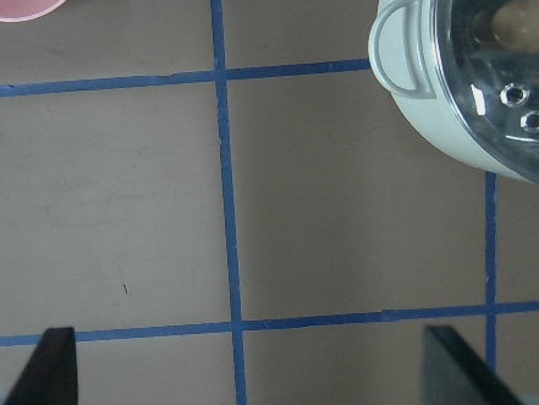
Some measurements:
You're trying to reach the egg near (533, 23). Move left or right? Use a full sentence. With respect to the fingers, the egg near (533, 23) is located on the right.
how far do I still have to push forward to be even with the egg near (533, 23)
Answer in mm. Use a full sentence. The remaining forward travel before the fingers are even with the egg near (533, 23) is 277 mm.
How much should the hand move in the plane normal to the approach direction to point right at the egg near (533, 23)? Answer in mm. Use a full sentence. Aligning the claw with the egg near (533, 23) in the gripper's own frame takes 238 mm to the right and 114 mm up.
